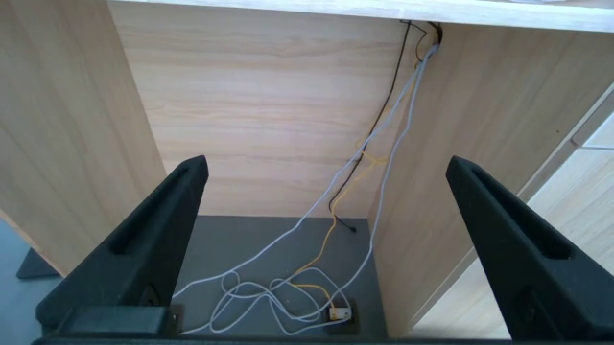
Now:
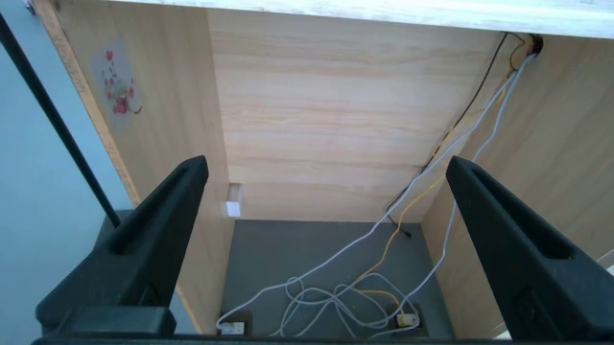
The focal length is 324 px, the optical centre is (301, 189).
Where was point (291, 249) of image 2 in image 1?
[231, 243]
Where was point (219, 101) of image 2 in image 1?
[138, 94]
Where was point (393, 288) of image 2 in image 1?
[330, 283]
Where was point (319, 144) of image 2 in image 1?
[248, 137]
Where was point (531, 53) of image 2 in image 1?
[435, 43]
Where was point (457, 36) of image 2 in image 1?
[362, 28]
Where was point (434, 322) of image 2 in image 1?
[366, 316]
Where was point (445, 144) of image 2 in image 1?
[374, 137]
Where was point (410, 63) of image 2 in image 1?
[320, 56]
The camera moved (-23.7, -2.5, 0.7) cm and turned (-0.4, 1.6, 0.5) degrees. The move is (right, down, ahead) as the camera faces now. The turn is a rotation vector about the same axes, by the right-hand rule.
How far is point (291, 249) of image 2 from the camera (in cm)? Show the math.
Same point in image 1: (231, 243)
Lens distortion: small
Without the rotation = (231, 243) rotated by (0.4, -1.6, -0.5) degrees = (222, 242)
Disparity in x = 222 - 291 = -69 px
Pixels from centre = 222 - 301 = -79 px
Depth = (focal length * move right - pixels from centre * move ahead) / disparity = (324 * (-23.7) - (-79) * 0.7) / (-69) = (-7678.8 - (-55.3)) / (-69) = -7623.5 / (-69) = 110.5 cm
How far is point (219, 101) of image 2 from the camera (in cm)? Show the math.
Same point in image 1: (138, 94)
Lens distortion: small
Without the rotation = (138, 94) rotated by (0.4, -1.6, -0.5) degrees = (125, 92)
Disparity in x = 125 - 219 = -94 px
Pixels from centre = 125 - 301 = -176 px
Depth = (focal length * move right - pixels from centre * move ahead) / disparity = (324 * (-23.7) - (-176) * 0.7) / (-94) = (-7678.8 - (-123.2)) / (-94) = -7555.6 / (-94) = 80.4 cm
